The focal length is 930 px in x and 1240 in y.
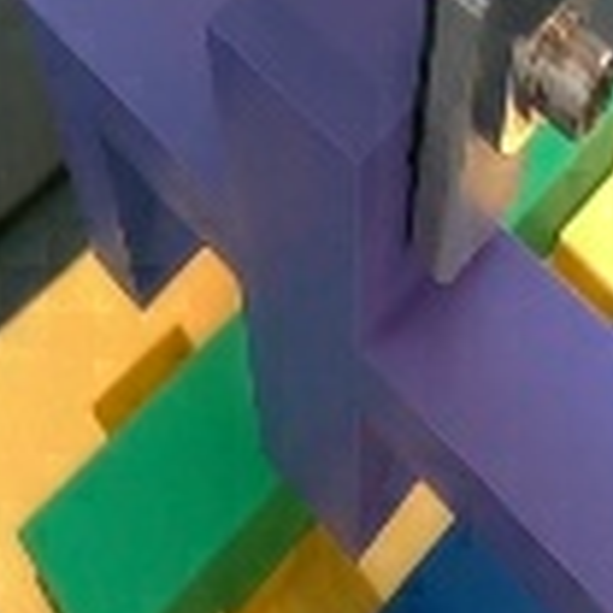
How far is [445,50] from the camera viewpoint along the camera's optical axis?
4.52 inches

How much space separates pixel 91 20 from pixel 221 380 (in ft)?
0.274

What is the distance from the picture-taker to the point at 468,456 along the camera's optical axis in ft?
0.457

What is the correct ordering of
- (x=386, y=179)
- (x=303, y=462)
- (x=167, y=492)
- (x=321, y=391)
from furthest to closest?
(x=167, y=492) → (x=303, y=462) → (x=321, y=391) → (x=386, y=179)

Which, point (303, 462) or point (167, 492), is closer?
point (303, 462)

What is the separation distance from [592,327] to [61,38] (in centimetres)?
10.9

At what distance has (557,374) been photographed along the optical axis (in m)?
0.144

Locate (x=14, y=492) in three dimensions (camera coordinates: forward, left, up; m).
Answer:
(0.261, 0.082, -0.039)

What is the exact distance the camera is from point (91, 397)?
27.3 centimetres

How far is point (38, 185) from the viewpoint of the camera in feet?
1.206

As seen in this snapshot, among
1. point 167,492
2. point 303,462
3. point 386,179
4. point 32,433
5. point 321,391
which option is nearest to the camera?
point 386,179

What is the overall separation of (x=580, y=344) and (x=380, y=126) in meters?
0.046

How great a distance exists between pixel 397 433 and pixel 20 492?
147 millimetres

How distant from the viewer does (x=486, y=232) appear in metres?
0.140

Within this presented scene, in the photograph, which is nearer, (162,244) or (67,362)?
(162,244)

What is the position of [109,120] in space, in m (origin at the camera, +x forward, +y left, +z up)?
(0.185, 0.039, 0.028)

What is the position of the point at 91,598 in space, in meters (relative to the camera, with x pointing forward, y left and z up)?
(0.215, 0.050, -0.051)

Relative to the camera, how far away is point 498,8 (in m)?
0.109

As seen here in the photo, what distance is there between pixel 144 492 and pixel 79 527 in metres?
0.017

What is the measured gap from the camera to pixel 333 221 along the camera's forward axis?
133mm

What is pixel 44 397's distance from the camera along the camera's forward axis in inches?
10.76

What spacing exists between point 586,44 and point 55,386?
201mm

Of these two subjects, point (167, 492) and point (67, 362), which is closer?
point (167, 492)
